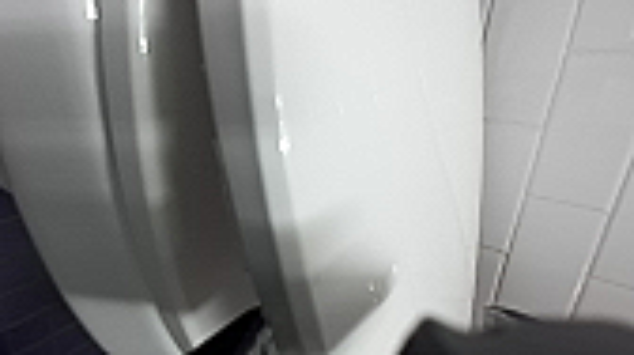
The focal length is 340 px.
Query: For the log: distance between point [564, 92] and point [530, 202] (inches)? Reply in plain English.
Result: Straight-line distance, point [564, 92] to point [530, 202]: 4.9 inches.
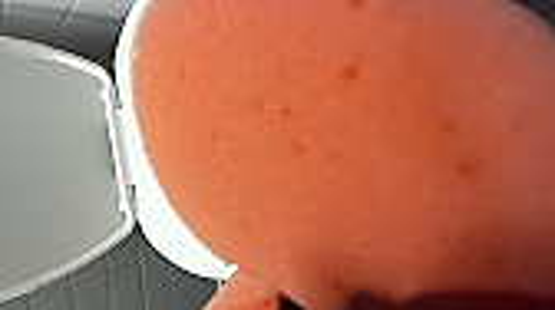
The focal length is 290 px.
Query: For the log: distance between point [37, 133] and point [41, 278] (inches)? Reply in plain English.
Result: Straight-line distance, point [37, 133] to point [41, 278]: 8.7 inches.
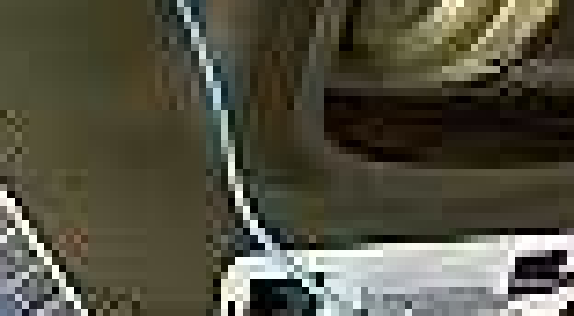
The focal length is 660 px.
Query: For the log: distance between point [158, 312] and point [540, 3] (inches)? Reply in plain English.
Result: Straight-line distance, point [158, 312] to point [540, 3]: 7.5 inches.
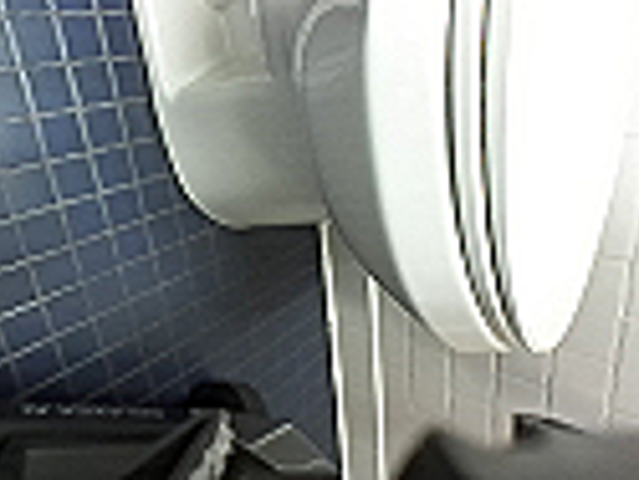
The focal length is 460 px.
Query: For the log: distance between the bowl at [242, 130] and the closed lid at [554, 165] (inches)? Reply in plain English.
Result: Straight-line distance, the bowl at [242, 130] to the closed lid at [554, 165]: 12.7 inches.
